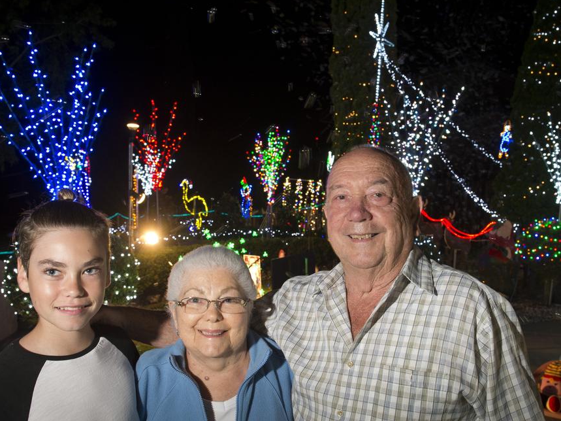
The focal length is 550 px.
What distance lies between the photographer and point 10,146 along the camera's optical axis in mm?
14959

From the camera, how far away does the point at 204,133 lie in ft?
76.5

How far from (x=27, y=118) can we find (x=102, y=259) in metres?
13.6

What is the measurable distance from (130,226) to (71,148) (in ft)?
10.5

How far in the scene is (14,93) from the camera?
14342 millimetres

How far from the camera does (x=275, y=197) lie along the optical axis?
2010 cm

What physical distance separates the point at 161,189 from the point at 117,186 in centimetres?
150

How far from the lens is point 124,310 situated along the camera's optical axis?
7.33ft

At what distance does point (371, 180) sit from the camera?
2.10 metres

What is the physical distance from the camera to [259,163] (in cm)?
1992

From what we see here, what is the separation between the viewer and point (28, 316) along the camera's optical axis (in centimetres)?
747

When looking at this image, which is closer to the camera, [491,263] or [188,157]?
[491,263]

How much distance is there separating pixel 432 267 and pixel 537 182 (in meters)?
9.89

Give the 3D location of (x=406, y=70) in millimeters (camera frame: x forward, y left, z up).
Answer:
(14759, -3438, 3820)

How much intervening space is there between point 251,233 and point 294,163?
45.1 feet

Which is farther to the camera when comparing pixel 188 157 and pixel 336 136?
pixel 188 157

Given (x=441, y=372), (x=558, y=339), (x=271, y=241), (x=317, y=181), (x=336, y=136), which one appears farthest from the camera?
(x=317, y=181)

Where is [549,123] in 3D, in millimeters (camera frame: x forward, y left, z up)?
(10620, -5377, 1744)

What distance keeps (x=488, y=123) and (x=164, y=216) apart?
10.6m

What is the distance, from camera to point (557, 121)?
1062 cm

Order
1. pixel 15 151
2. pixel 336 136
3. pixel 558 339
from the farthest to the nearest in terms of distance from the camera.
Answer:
pixel 15 151 > pixel 336 136 > pixel 558 339

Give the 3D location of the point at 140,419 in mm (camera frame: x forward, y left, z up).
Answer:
(1928, 477, -714)

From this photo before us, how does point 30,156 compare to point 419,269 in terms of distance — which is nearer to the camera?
point 419,269
